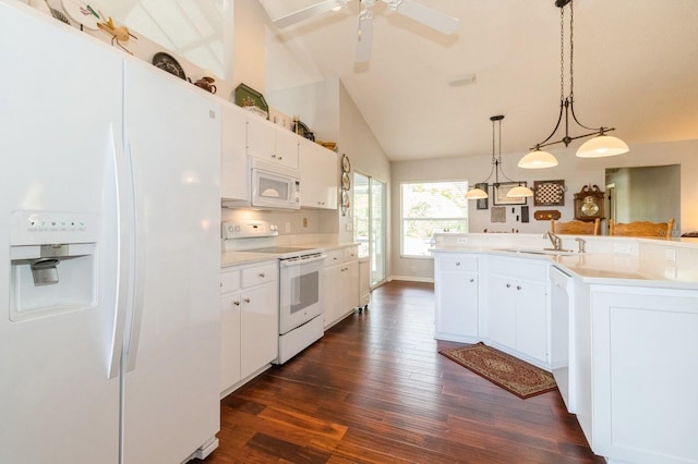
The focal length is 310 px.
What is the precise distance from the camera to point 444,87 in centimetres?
437

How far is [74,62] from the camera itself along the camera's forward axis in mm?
1062

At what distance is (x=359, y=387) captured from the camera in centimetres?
230

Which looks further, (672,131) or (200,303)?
(672,131)

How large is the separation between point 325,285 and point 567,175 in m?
5.22

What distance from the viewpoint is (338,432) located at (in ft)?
5.91

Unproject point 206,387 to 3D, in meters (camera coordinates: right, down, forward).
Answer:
(-0.74, 0.80, 1.59)

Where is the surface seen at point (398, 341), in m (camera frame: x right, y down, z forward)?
(0.52, 1.15, 3.22)

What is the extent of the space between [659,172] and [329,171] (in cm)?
632

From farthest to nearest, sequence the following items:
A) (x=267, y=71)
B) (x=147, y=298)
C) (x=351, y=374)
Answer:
(x=267, y=71) > (x=351, y=374) > (x=147, y=298)

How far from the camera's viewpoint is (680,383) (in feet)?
4.59

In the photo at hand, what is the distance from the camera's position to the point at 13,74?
92 cm

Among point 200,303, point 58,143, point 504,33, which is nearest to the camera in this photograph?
point 58,143

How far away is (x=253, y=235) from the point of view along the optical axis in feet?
10.3

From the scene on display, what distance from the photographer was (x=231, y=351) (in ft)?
6.89

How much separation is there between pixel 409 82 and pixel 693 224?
520 centimetres

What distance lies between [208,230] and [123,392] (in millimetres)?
767

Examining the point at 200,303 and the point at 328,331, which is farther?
the point at 328,331

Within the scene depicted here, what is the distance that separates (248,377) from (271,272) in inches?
31.7

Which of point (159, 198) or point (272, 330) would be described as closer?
point (159, 198)

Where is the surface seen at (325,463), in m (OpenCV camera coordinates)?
(-0.12, 1.19, 1.57)

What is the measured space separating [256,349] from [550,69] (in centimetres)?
460

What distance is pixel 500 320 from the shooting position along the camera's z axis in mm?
2959
